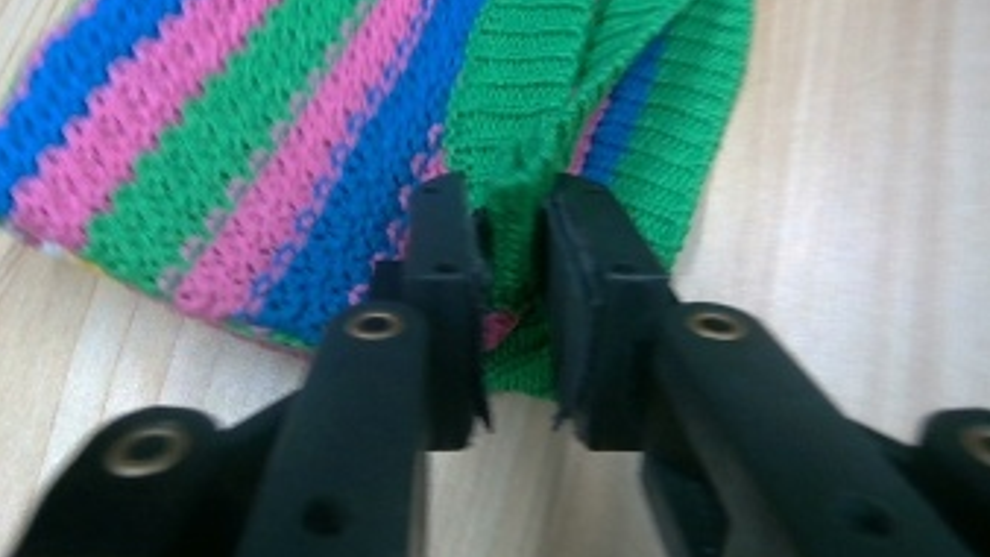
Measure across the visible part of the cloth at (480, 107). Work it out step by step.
Real size ≈ 11.3 cm
Edges: (66, 23), (711, 154)
Size in pixels = √((711 - 66)² + (154 - 23)²) = 658 px
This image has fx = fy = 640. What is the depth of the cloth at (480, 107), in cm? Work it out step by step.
Distance = focal length × real size / size in pixels = 640 × 11.3 / 658 = 11.0 cm
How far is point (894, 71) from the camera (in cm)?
12.7
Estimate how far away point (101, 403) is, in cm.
12.3
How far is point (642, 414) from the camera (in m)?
0.079
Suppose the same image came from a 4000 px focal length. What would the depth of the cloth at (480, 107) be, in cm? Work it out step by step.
Distance = focal length × real size / size in pixels = 4000 × 11.3 / 658 = 68.7 cm
